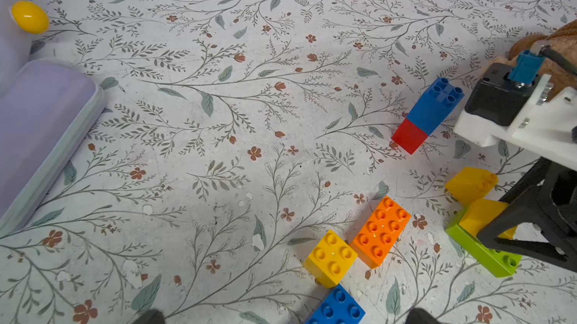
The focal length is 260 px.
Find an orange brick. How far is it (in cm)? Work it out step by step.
Position in the image: (377, 237)
Opposite edges: (361, 259), (399, 206)
Size in the image = √((399 − 361)² + (259 − 206)²) = 65 px
True size ≈ 6.3 cm
Distance = focal length × true size / size in the image = 260 × 6.3 / 65 = 25.2 cm
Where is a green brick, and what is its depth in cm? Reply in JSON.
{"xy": [499, 262], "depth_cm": 24.3}
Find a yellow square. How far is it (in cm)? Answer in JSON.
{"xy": [331, 259], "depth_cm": 21.5}
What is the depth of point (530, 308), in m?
0.246
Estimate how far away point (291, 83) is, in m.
0.347
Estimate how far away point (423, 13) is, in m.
0.442
